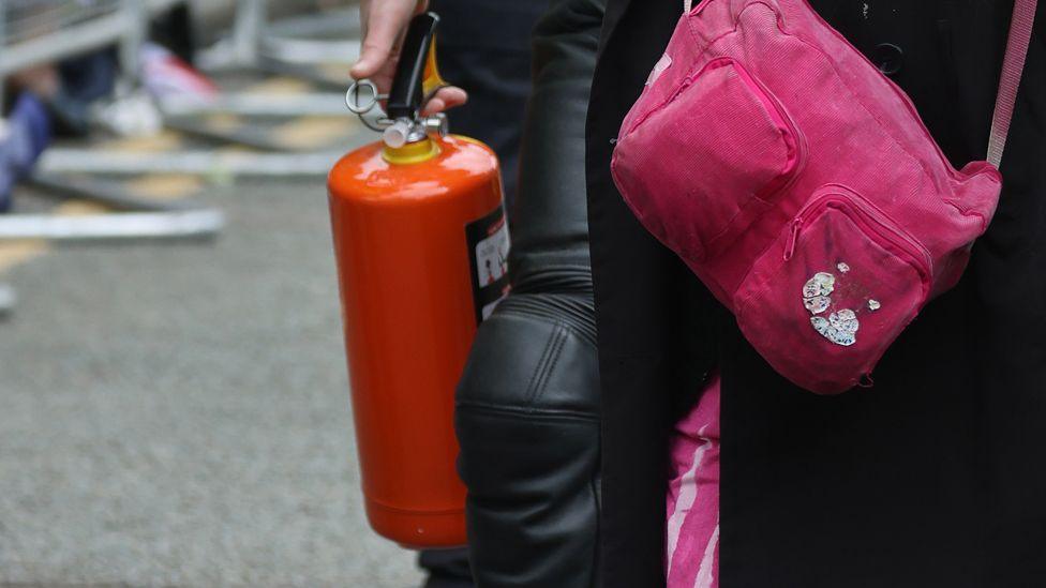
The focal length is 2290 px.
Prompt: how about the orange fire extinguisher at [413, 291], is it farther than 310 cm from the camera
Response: No.

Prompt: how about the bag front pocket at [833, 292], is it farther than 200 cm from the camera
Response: No.

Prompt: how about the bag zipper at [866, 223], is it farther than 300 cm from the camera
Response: No.

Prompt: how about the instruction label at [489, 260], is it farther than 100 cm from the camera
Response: Yes.

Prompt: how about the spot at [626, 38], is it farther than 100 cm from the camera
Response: Yes.

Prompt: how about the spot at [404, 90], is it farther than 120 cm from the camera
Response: Yes.

